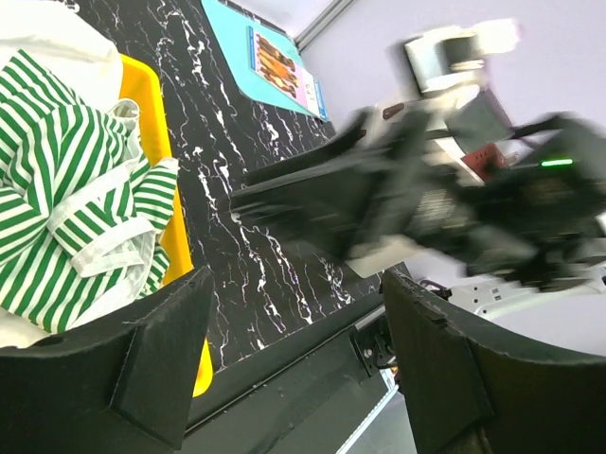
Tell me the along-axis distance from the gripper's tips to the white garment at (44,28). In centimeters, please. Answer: roughly 24.8 cm
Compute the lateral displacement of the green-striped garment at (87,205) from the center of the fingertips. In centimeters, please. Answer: 14.4 cm to the left
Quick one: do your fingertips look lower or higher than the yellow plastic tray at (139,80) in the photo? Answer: lower
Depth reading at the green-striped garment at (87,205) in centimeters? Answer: roughly 24.6 cm
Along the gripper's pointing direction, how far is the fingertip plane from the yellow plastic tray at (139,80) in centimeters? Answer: roughly 33.1 cm
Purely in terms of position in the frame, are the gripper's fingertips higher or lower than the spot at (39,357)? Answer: higher
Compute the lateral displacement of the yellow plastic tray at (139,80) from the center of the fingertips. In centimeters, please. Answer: 19.4 cm to the left
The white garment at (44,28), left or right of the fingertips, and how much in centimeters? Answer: 22.0 cm to the left
